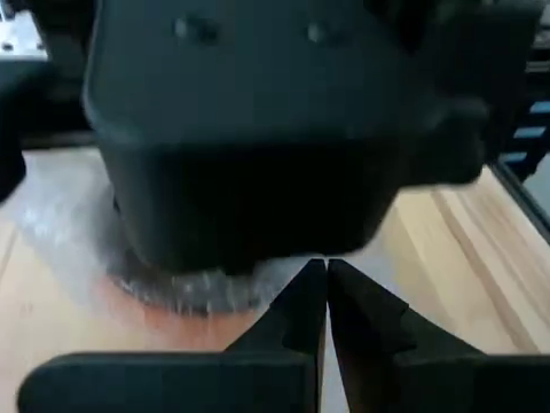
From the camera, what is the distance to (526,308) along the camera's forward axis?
241mm

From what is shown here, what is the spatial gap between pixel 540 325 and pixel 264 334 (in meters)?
0.253

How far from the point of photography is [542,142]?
48.5cm

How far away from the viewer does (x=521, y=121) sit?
0.455 m

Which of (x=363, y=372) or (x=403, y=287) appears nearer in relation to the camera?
(x=363, y=372)

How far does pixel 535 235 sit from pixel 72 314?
13.33 inches

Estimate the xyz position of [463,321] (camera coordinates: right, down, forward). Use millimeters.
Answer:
(123, 75, 234)

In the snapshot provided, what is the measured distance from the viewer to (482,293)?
0.248 metres

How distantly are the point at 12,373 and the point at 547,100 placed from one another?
0.578m

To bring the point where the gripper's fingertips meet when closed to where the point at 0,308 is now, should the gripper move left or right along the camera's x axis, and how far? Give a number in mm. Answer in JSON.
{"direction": "left", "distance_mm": 184}

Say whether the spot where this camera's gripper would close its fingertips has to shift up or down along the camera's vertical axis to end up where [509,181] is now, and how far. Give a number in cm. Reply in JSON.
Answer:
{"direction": "up", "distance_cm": 4.3}

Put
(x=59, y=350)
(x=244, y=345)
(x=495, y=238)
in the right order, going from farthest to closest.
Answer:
(x=495, y=238) → (x=59, y=350) → (x=244, y=345)

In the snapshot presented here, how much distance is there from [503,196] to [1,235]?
39.6cm

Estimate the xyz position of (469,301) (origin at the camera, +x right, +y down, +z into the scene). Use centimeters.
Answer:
(13.2, 6.4, 24.4)

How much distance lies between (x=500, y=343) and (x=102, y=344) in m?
0.244

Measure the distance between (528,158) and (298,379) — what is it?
594 millimetres

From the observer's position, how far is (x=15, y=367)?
21.0 centimetres

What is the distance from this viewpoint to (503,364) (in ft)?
0.109

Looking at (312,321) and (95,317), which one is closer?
(312,321)

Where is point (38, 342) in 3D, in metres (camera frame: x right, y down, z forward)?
(-0.138, 0.079, 0.220)

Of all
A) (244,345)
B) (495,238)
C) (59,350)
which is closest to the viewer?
(244,345)

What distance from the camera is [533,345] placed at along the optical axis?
0.735ft

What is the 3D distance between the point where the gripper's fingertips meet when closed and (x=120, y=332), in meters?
0.170

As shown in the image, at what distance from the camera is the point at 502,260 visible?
0.875ft

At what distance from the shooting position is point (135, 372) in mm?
35

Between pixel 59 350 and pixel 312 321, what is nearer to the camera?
pixel 312 321

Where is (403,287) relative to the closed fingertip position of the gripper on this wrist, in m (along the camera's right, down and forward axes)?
(0.073, 0.035, 0.142)
